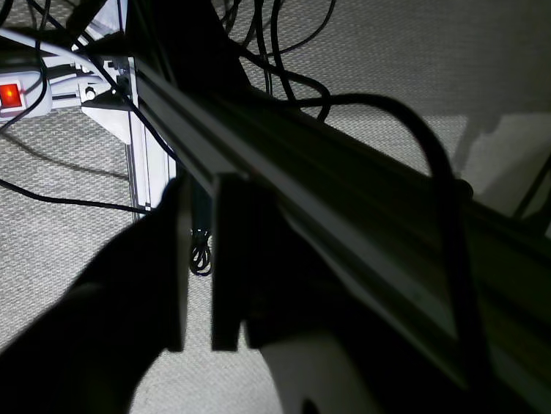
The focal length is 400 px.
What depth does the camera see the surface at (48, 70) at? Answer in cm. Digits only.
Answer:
45.3
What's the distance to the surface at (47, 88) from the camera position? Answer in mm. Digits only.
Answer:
459
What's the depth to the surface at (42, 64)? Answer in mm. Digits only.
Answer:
449
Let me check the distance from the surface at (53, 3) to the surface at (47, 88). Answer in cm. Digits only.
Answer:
10.0
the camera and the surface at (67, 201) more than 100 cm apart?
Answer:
No.
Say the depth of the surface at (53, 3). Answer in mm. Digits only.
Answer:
446
